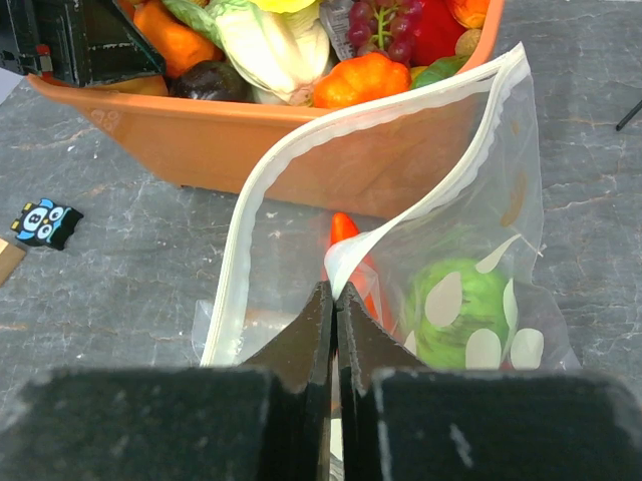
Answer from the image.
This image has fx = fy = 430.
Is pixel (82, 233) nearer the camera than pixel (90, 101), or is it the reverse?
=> pixel (90, 101)
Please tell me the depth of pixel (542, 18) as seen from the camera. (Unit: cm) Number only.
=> 47.9
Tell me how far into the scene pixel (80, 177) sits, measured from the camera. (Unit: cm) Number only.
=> 54.0
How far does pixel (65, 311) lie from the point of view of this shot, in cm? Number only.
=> 45.1
